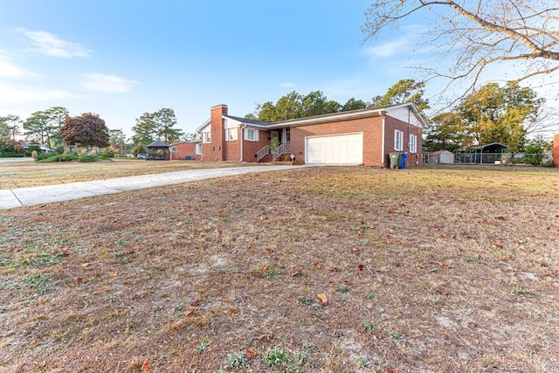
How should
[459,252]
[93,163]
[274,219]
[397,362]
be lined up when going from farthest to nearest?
[93,163]
[274,219]
[459,252]
[397,362]

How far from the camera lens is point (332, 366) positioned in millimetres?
1674

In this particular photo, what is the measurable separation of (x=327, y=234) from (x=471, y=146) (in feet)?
140

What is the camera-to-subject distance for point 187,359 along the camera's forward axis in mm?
1727

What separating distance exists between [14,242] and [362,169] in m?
14.3

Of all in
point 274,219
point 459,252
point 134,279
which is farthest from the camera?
point 274,219

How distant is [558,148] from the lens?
2238 centimetres

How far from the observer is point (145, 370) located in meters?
1.63

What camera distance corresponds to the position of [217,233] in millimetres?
4270

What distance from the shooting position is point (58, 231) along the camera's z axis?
4.27m

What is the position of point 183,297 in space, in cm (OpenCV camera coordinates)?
(-91, 105, 250)

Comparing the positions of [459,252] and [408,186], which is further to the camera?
[408,186]

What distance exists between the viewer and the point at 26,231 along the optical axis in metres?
4.27

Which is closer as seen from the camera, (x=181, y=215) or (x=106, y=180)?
(x=181, y=215)

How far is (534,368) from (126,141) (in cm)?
8563

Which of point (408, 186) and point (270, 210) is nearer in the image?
point (270, 210)

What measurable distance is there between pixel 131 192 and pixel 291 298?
22.1 ft

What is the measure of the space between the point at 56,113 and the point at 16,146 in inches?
1162

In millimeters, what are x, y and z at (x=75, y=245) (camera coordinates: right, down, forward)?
(-2905, 834, 3742)

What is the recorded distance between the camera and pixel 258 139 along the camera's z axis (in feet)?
79.3

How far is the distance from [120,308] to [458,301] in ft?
10.1

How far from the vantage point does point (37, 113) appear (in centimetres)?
6109

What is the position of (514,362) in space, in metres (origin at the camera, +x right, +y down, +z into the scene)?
(1.52, 1.14, 1.70)
